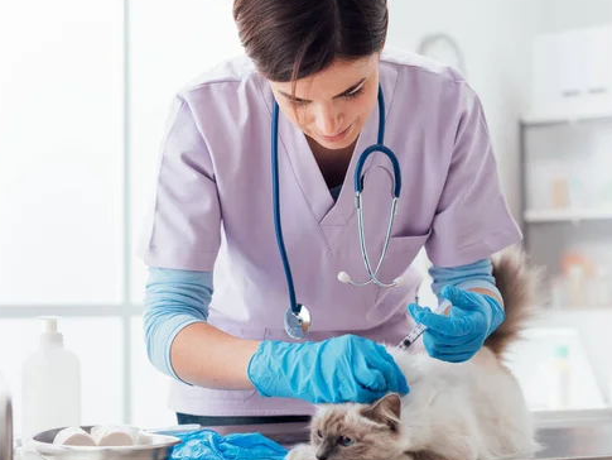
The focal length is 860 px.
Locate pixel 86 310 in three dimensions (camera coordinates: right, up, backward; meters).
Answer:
(-0.69, -0.25, -2.72)

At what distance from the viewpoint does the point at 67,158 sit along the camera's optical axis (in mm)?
2669

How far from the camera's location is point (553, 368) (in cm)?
355

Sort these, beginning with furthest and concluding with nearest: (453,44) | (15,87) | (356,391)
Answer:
(453,44)
(15,87)
(356,391)

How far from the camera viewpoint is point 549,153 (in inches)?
166

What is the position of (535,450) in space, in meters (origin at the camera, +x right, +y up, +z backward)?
(0.32, -0.30, -1.18)

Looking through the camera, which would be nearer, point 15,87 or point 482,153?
point 482,153

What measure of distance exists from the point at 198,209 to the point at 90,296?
1488 millimetres

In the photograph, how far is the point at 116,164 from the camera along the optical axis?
2.81 m

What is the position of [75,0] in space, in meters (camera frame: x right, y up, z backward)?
(-0.71, 0.71, -2.68)

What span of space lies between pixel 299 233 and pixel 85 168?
1.46 meters

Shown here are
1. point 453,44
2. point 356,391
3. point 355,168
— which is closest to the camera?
point 356,391

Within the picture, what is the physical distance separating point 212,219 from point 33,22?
4.78 feet

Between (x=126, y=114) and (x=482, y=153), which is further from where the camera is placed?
(x=126, y=114)

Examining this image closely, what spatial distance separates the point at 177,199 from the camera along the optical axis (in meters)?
1.40

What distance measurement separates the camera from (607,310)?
400cm

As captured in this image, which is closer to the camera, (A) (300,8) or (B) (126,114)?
(A) (300,8)

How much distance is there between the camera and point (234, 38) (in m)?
3.11

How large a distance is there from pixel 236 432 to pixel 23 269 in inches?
57.4

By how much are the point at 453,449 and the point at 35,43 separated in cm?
195

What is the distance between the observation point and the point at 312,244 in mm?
1455

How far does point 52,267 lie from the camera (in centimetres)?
264

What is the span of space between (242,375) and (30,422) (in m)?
0.44
